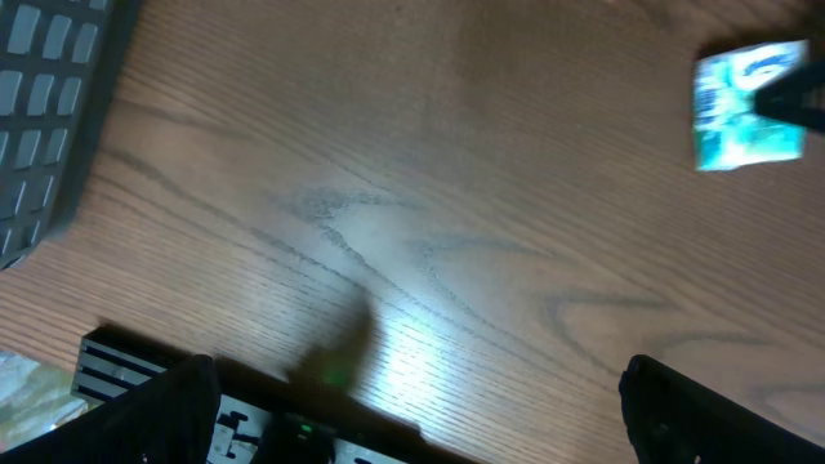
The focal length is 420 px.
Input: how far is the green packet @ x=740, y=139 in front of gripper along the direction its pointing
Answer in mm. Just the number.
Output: 213
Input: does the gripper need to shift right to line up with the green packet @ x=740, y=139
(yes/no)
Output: Yes
